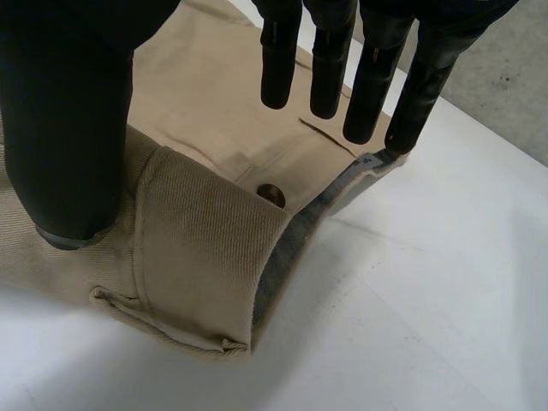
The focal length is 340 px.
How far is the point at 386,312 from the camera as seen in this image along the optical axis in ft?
0.643

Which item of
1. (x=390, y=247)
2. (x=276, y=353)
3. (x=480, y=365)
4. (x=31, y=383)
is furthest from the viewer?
(x=390, y=247)

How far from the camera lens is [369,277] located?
211 mm

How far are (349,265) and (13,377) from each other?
0.170 meters

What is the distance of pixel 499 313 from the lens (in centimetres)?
23.3

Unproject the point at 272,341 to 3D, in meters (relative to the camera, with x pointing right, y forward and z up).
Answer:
(0.001, 0.157, -0.065)

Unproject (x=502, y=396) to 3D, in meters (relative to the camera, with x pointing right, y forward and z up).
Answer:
(0.128, 0.184, -0.107)

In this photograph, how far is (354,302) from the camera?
192 millimetres

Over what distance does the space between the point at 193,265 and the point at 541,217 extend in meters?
0.431

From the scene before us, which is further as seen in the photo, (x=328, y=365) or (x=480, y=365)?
(x=480, y=365)

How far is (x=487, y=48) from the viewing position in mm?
563

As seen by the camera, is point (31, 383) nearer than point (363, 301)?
Yes

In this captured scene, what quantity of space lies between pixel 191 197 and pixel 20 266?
0.073 metres

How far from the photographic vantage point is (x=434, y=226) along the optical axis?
0.282 meters

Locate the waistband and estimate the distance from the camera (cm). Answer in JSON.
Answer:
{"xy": [205, 249], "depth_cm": 10.9}

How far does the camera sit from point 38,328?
12.6cm

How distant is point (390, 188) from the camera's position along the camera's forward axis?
29.7cm

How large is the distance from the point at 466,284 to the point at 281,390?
0.171 m
